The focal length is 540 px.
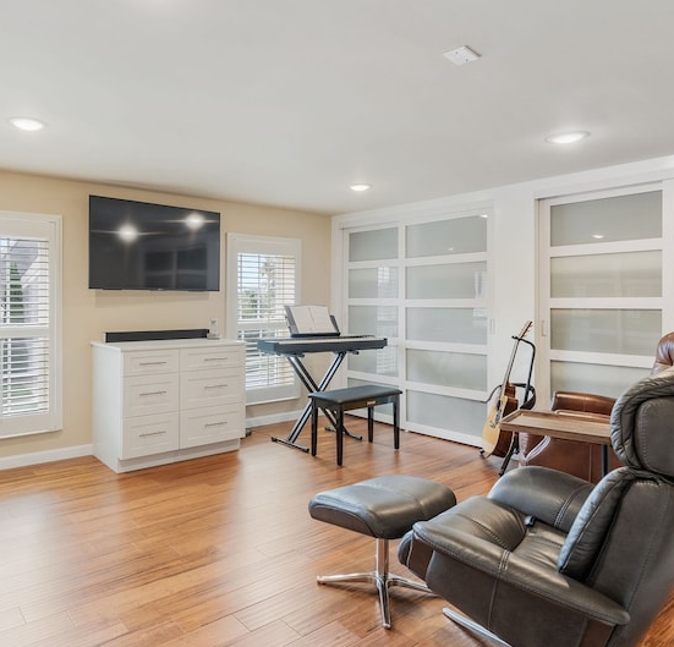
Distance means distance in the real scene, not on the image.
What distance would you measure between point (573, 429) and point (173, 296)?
143 inches

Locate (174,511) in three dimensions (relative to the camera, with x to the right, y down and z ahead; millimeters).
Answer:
(-990, 1143, 3304)

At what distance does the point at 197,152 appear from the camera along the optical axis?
347 cm

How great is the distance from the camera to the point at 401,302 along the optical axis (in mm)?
5436

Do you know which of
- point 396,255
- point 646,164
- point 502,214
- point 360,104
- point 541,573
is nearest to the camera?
point 541,573

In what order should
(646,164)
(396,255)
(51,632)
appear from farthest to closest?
(396,255), (646,164), (51,632)

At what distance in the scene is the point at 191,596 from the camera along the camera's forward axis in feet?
7.79

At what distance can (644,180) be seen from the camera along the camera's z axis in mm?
3713

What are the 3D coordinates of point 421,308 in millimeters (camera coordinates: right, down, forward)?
(832, -148, 5286)

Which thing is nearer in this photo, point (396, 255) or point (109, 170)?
point (109, 170)

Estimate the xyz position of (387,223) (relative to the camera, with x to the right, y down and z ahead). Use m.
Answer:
(0.52, -1.04, 5.53)

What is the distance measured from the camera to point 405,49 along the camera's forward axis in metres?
2.03

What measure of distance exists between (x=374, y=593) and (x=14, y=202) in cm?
371

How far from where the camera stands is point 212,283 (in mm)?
4950

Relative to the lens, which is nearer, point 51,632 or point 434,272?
point 51,632

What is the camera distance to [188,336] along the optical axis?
495 cm

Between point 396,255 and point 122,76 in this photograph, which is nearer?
point 122,76

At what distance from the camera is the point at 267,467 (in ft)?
13.7

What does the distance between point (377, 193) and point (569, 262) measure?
172 cm

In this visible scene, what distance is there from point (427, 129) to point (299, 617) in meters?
2.51

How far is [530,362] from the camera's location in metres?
4.31

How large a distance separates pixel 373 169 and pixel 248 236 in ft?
6.03

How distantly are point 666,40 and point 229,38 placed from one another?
1.62 m
